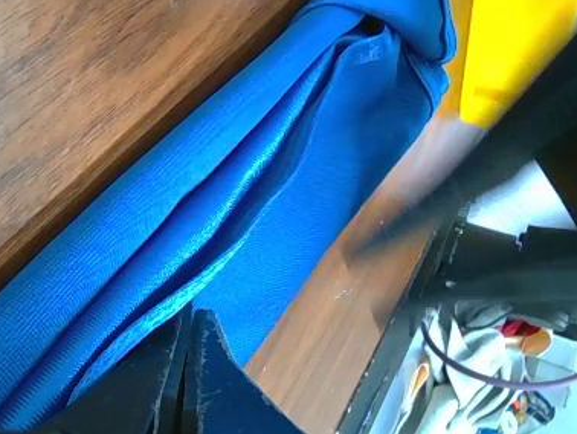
Pixel (487, 77) or pixel (281, 136), farther from camera?
Answer:
pixel (487, 77)
Pixel (128, 414) or pixel (535, 167), farther from camera?
Answer:
pixel (535, 167)
Pixel (110, 252) or pixel (493, 19), farther from camera?
Answer:
pixel (493, 19)
